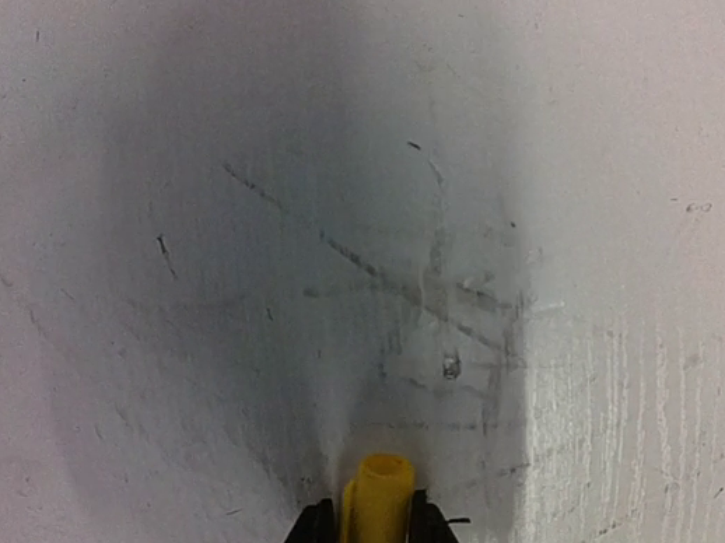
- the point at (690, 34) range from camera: 3.2in
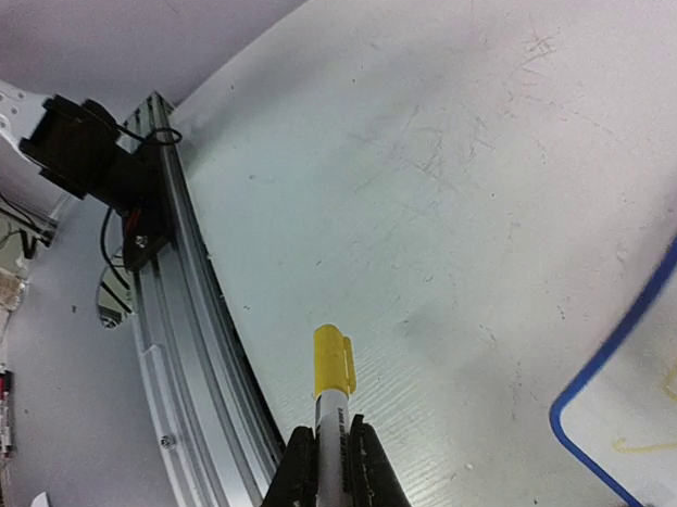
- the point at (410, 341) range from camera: 8.5in
